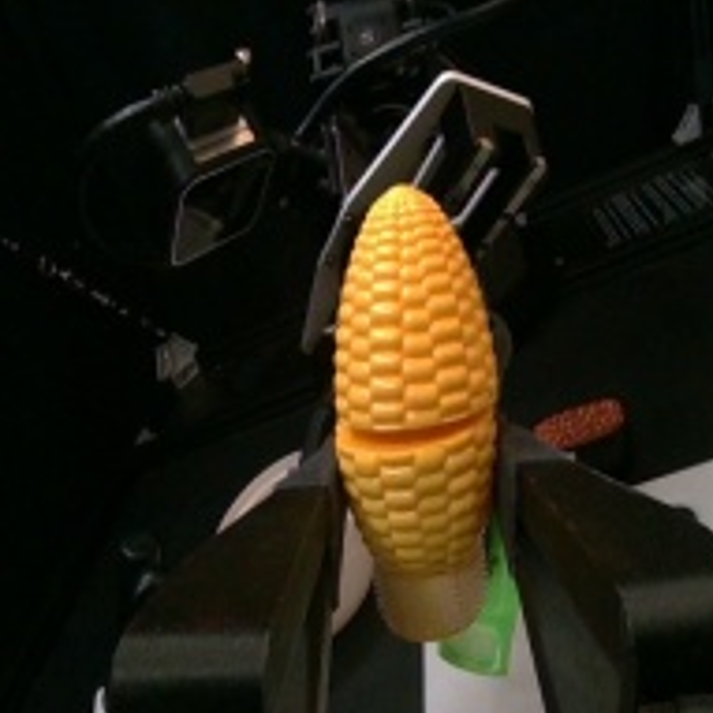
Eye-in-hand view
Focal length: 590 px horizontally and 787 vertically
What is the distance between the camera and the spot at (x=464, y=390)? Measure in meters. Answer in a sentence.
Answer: The spot at (x=464, y=390) appears at a camera distance of 0.101 m.
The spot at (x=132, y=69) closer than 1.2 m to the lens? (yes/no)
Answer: Yes.
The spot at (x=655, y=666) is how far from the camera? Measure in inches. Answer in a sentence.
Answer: In camera coordinates, the spot at (x=655, y=666) has a depth of 2.3 in.
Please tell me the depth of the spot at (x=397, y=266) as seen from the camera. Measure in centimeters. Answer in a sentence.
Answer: The spot at (x=397, y=266) is at a depth of 10.4 cm.
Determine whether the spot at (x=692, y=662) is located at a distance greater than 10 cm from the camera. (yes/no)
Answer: No.
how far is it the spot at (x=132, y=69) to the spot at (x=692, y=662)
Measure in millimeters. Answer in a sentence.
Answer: The direct distance between the spot at (x=132, y=69) and the spot at (x=692, y=662) works out to 887 mm.
